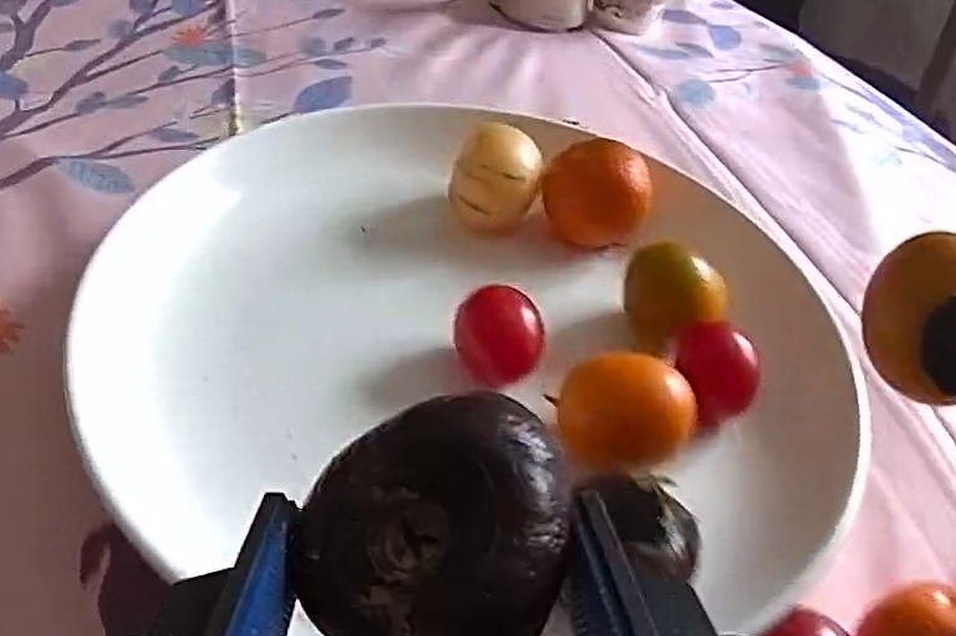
Input: The white plate at x=217, y=306 is the goal: which vertical direction on screen gets the pale yellow fruit at x=495, y=176 there?
Output: down
Input: Which side is the pale yellow fruit at x=495, y=176 on compared to the white plate at x=217, y=306 in the image, right or left?
Output: right
Input: Quick check: is the pale yellow fruit at x=495, y=176 narrow enough for fingers that open to 2 in? True or false?
Output: true
